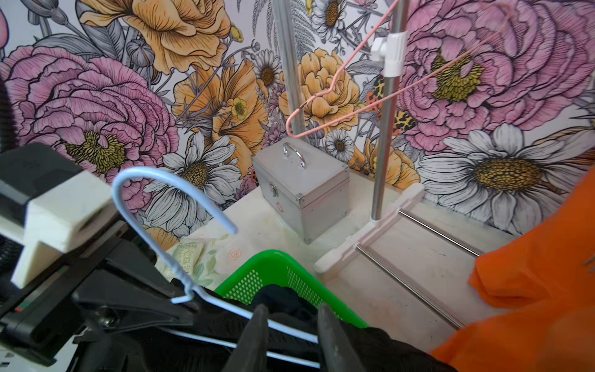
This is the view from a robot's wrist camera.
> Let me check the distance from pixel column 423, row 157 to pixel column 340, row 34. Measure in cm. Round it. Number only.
38
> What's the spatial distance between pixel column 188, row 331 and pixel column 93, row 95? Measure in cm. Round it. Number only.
52
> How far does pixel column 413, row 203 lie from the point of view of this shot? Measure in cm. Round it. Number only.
58
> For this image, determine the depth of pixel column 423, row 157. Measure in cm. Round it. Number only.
57
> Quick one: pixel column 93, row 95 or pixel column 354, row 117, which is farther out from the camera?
pixel column 354, row 117
